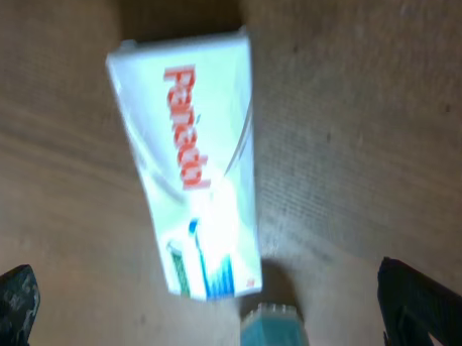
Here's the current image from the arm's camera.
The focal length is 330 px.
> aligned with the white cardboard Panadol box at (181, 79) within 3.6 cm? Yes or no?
No.
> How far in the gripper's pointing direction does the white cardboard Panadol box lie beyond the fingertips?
Estimated 5 cm.
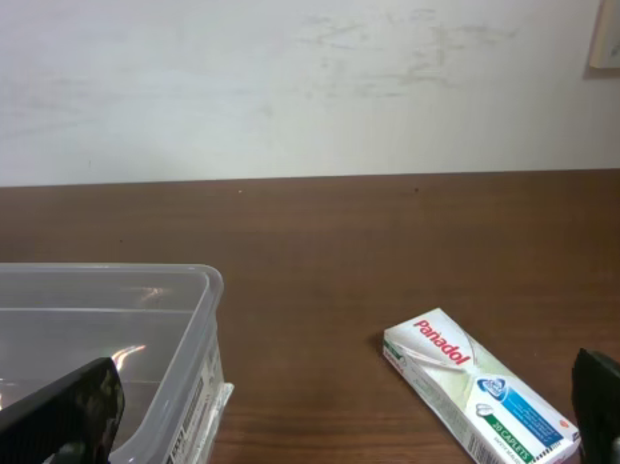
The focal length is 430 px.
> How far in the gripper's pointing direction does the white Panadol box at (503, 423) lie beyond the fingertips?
Estimated 10 cm.
